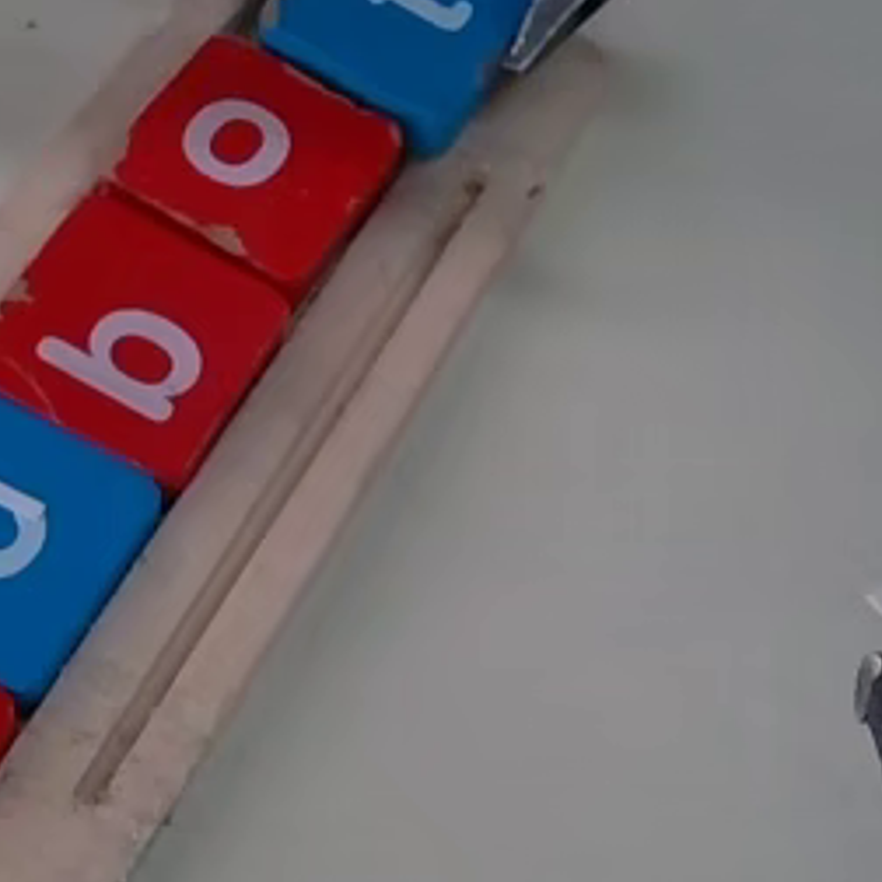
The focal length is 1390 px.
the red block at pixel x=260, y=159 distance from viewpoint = 7.1 inches
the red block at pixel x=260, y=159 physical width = 1.2 inches
